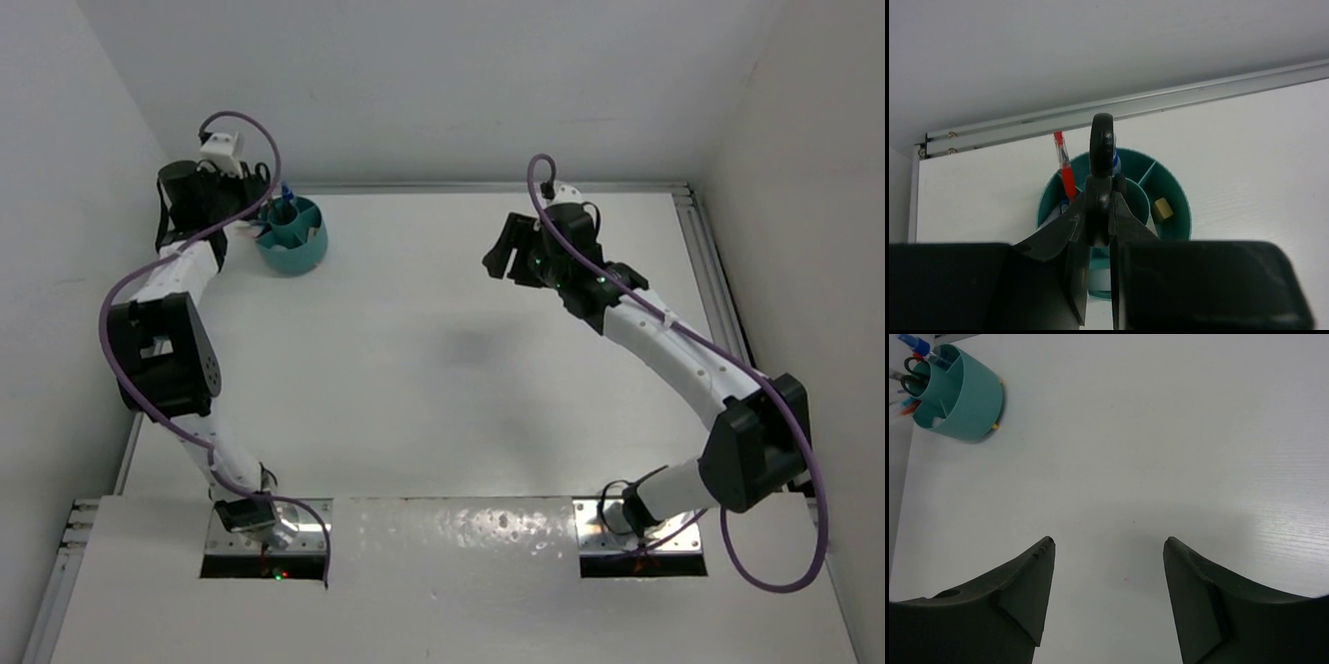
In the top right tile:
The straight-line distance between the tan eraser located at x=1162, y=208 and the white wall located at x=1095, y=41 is 24.7 centimeters.
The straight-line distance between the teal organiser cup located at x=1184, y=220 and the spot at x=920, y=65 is 37.5 centimeters.
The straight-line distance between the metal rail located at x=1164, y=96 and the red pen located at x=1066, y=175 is 27.3 centimeters.
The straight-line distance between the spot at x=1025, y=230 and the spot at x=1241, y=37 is 44.0 centimeters.
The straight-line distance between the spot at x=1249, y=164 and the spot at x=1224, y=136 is 5.4 centimeters.
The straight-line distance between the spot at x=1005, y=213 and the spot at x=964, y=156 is 10.8 centimeters.
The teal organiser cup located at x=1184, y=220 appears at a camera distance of 26.7 centimeters.
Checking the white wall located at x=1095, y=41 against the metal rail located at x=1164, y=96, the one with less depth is the white wall.
